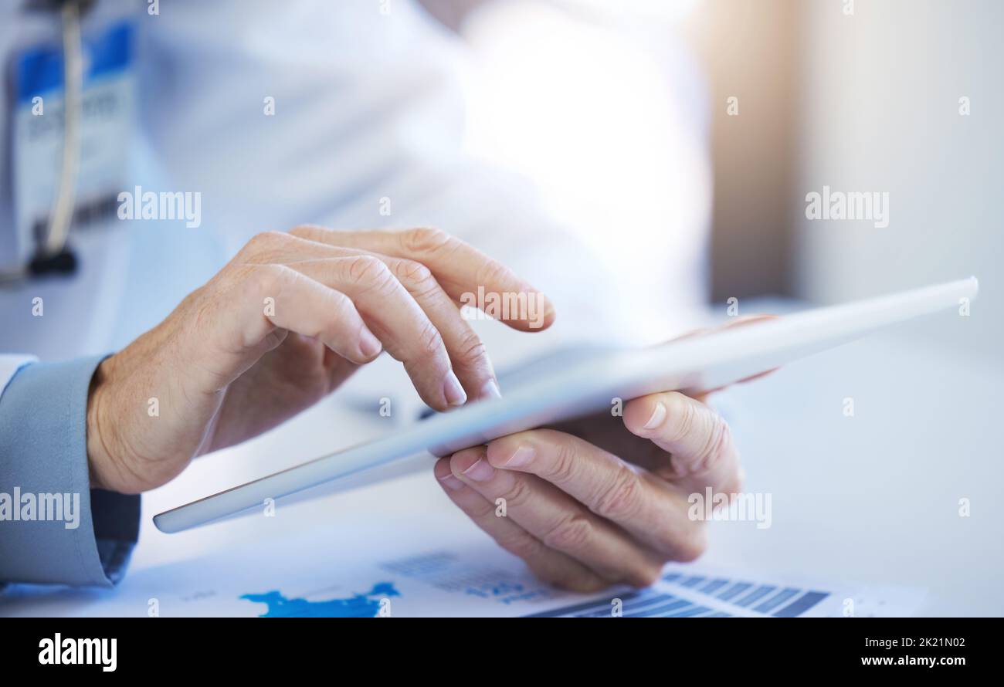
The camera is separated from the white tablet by 23.9 cm.
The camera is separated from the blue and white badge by 51.7 cm.
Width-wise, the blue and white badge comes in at 5.6 cm.
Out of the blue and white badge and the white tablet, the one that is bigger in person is the white tablet.
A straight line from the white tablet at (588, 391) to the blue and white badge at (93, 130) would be 36.7 cm long.
